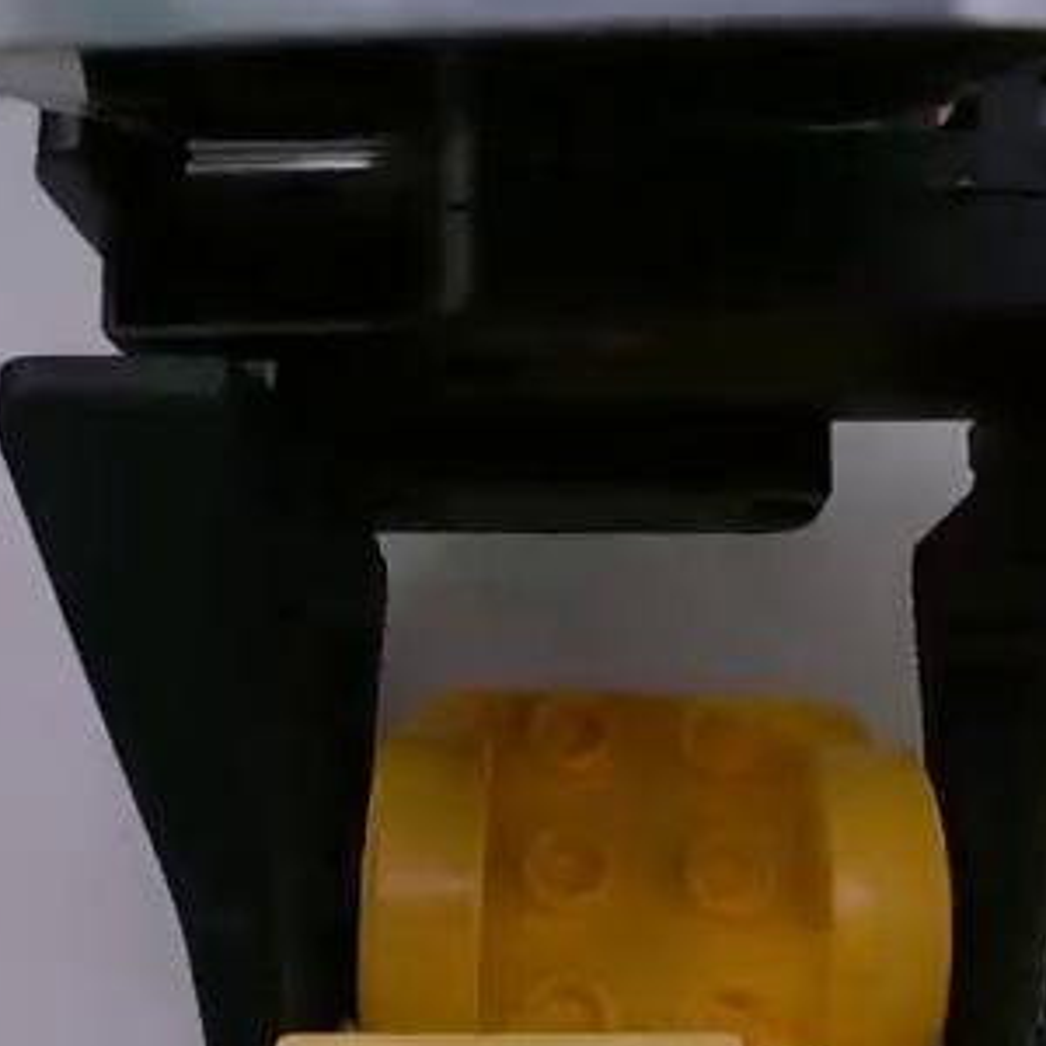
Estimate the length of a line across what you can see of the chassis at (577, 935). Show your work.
Physical span: about 5.4 cm
Endpoints: (365, 926), (950, 952)
Apparent span = sqrt((950 - 365)^2 + (952 - 926)^2) = 586 px
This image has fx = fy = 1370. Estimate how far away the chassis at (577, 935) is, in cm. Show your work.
Depth = focal length * physical span / apparent span = 1370 * 5.4 / 586 = 12.6 cm
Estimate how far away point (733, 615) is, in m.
0.18
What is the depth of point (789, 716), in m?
0.14
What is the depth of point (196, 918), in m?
0.11
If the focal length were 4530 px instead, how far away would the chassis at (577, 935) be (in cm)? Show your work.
Depth = focal length * physical span / apparent span = 4530 * 5.4 / 586 = 41.7 cm
